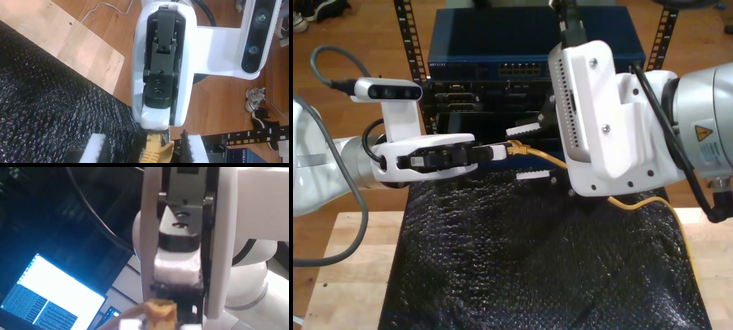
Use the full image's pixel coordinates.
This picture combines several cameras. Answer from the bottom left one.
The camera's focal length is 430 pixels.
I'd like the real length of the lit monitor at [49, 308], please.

Roughly 0.42 m.

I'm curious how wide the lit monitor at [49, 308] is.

Roughly 0.29 m.

